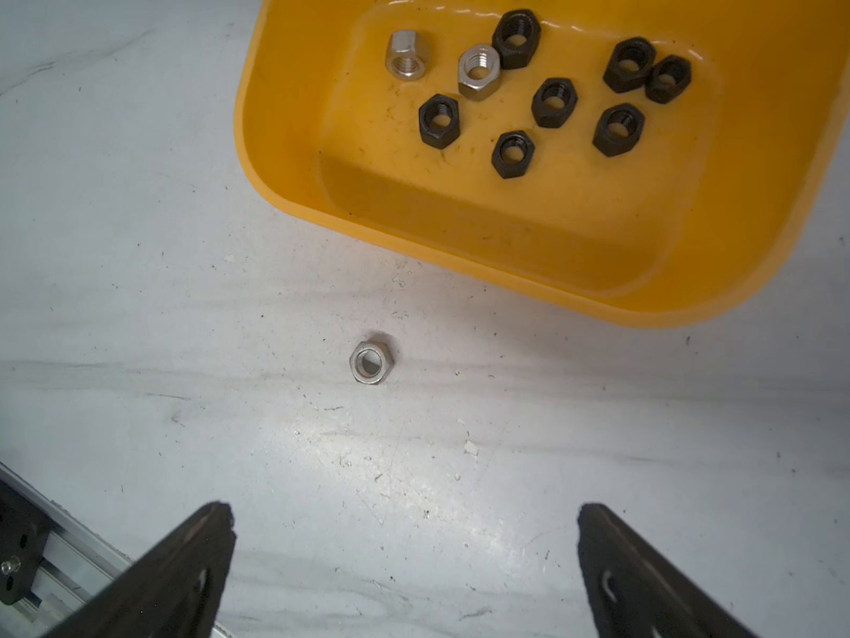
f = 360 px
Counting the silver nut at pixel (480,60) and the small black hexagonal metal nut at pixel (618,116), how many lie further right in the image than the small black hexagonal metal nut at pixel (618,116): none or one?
None

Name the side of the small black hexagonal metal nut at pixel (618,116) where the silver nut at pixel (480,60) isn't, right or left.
Right

